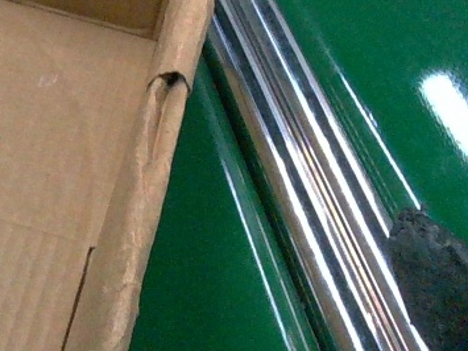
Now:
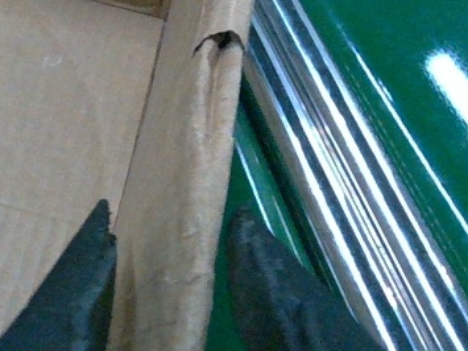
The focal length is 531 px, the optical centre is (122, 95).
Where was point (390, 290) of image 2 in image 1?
[368, 310]
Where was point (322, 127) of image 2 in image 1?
[306, 149]
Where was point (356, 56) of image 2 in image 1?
[342, 80]
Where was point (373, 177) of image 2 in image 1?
[355, 199]
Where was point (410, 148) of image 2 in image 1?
[392, 171]
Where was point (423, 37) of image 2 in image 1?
[410, 63]
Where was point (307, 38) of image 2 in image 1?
[295, 63]
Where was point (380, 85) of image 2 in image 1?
[364, 109]
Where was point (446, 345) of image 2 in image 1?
out of view
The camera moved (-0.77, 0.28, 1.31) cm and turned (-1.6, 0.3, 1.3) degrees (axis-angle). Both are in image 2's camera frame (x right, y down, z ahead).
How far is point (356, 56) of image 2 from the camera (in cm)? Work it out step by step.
Same point in image 1: (342, 80)
Lens distortion: small
Without the rotation = (342, 80) rotated by (1.6, -0.3, -1.3) degrees = (338, 60)
Disparity in x = 338 - 356 = -18 px
Pixels from centre = 338 - 122 = 216 px
Depth = (focal length × move right - pixels from centre × move ahead) / disparity = (531 × (-0.77) - 216 × 1.31) / (-18) = (-408.87 - 282.96) / (-18) = -691.83 / (-18) = 38.4 cm
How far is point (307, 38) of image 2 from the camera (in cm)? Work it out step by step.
Same point in image 1: (295, 63)
Lens distortion: small
Without the rotation = (295, 63) rotated by (1.6, -0.3, -1.3) degrees = (291, 44)
Disparity in x = 291 - 307 = -16 px
Pixels from centre = 291 - 122 = 169 px
Depth = (focal length × move right - pixels from centre × move ahead) / disparity = (531 × (-0.77) - 169 × 1.31) / (-16) = (-408.87 - 221.39) / (-16) = -630.26 / (-16) = 39.4 cm
